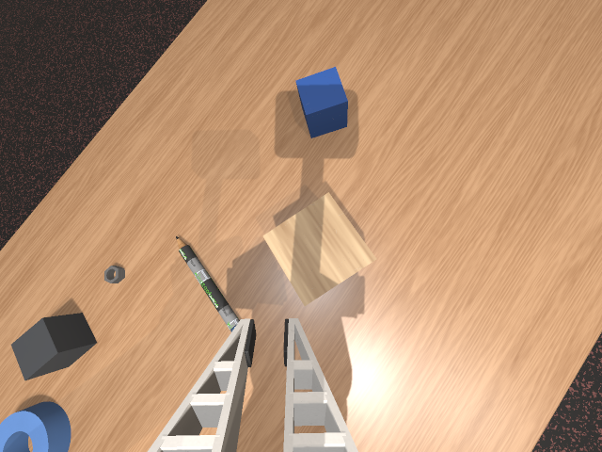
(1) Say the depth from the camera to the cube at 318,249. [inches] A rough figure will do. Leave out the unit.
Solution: 7
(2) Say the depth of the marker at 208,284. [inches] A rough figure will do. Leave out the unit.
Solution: 9
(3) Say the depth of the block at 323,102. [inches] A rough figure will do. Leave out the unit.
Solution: 9
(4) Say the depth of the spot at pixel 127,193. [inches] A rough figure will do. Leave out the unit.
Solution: 11
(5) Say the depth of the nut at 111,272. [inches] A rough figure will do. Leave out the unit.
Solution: 10
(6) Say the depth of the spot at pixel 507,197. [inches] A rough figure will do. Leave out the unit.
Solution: 9
